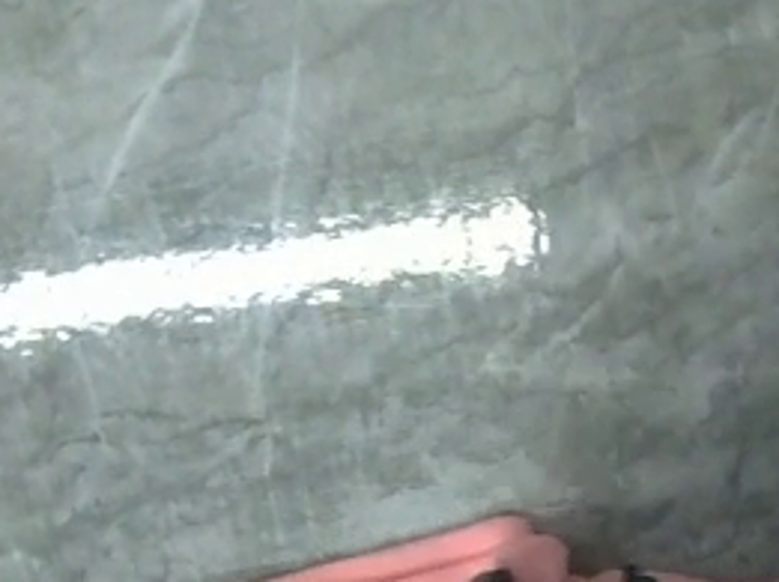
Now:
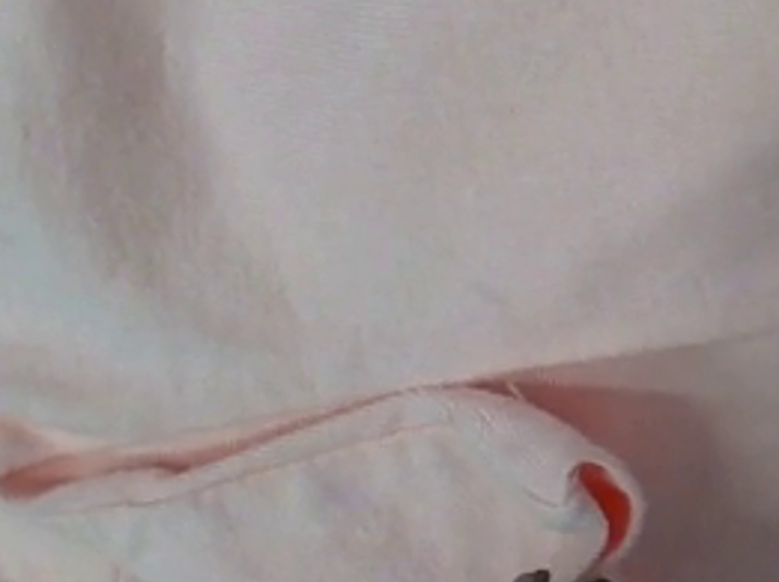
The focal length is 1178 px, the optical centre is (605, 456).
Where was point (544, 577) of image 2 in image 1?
on the gripper
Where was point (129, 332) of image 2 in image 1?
out of view
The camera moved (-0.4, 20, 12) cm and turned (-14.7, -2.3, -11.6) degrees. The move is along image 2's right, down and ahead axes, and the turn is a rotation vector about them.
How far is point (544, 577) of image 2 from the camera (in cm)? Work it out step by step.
Same point in image 1: it moves with the camera, so can't triangulate
Depth by eye ≈ 14.0 cm
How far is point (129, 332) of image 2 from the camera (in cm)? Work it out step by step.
Same point in image 1: out of view, so can't triangulate
Depth by eye ≈ 14.6 cm
